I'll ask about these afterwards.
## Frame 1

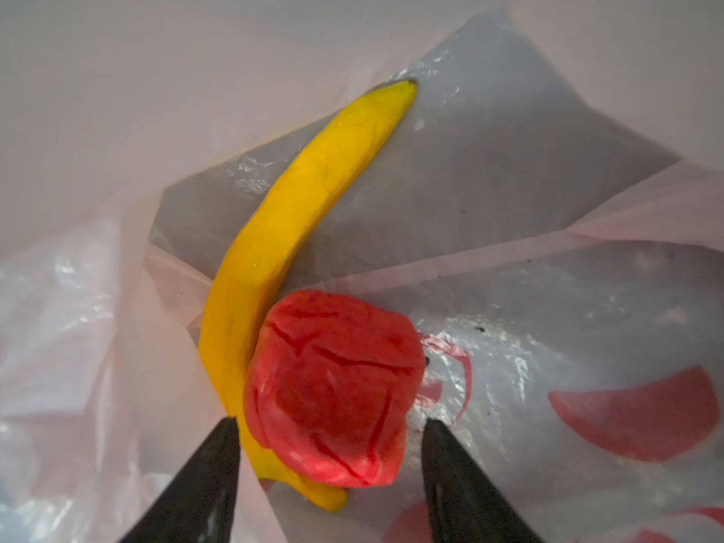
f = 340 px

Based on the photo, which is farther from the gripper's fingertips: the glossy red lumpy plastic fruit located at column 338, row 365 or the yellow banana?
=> The yellow banana
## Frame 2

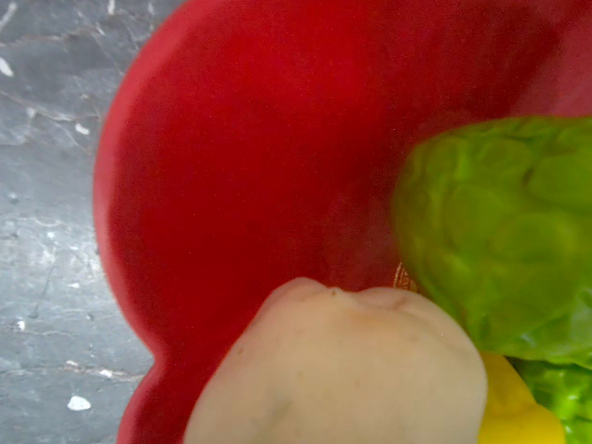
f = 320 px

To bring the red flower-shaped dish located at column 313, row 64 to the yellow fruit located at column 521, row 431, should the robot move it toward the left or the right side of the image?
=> Right
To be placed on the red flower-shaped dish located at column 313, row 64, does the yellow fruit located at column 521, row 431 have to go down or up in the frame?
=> Up
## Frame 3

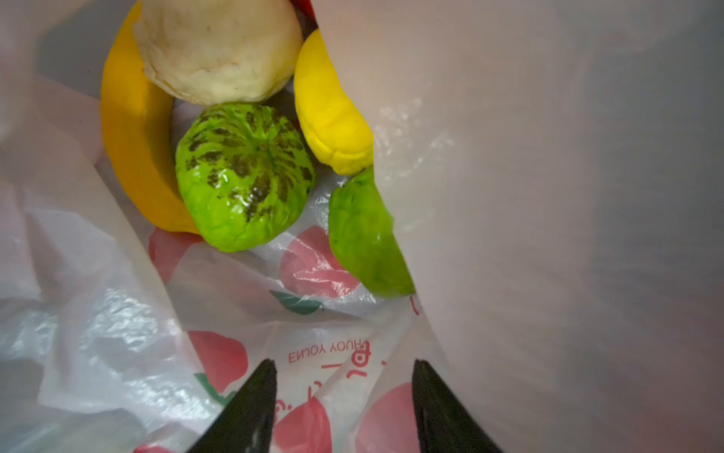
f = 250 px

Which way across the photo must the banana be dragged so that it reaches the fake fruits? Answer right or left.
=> Right
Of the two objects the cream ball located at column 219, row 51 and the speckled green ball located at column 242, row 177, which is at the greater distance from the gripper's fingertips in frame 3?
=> The cream ball
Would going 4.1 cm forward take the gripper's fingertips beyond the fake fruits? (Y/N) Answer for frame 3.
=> N
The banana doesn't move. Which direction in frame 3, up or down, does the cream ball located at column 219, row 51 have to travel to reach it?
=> Down
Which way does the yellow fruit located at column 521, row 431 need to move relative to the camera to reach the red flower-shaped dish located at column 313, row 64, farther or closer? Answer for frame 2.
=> Closer
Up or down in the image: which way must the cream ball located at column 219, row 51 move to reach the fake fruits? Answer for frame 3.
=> Down
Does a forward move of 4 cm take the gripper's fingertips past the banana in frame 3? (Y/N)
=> N
